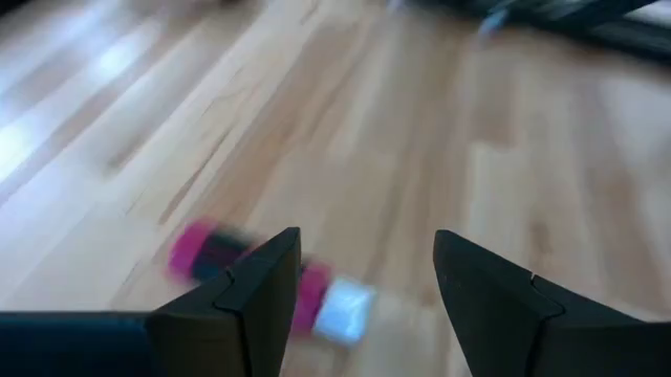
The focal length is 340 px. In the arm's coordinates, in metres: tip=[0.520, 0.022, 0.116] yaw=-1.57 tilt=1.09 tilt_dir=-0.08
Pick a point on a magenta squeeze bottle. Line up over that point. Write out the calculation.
Magenta squeeze bottle: pixel (215, 257)
Going straight down, the gripper lands at: (336, 333)
Offset right in the picture ≈ -0.064 m
Offset up in the picture ≈ 0.031 m
Picture right, in the arm's axes = (cos(yaw), sin(yaw)) = (cos(-1.57), sin(-1.57)) = (0.001, -1.000)
Picture up, in the arm's axes = (-sin(yaw), cos(yaw)) = (1.000, 0.001)
Move = offset right * picture right + offset up * picture up = -0.064 * (0.001, -1.000) + 0.031 * (1.000, 0.001) = (0.031, 0.064) m
New position = tip + move = (0.520, 0.022) + (0.031, 0.064) = (0.551, 0.086) m
Length of the move = sqrt(0.031^2 + 0.064^2) = 0.071 m
Lined up before moving (within 0.02 m)? 0.071 >= 0.02, so no
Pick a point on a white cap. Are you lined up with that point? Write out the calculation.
White cap: pixel (344, 308)
Going straight down, the gripper lands at: (336, 333)
Offset right in the picture ≈ 0.003 m
Offset up in the picture ≈ 0.010 m
Picture right, in the arm's axes = (cos(yaw), sin(yaw)) = (cos(-1.57), sin(-1.57)) = (0.001, -1.000)
Picture up, in the arm's axes = (-sin(yaw), cos(yaw)) = (1.000, 0.001)
Move = offset right * picture right + offset up * picture up = 0.003 * (0.001, -1.000) + 0.010 * (1.000, 0.001) = (0.010, -0.003) m
New position = tip + move = (0.520, 0.022) + (0.010, -0.003) = (0.530, 0.019) m
Length of the move = sqrt(0.010^2 + (-0.003)^2) = 0.010 m
Lined up (within 0.02 m)? 0.010 < 0.02, so yes
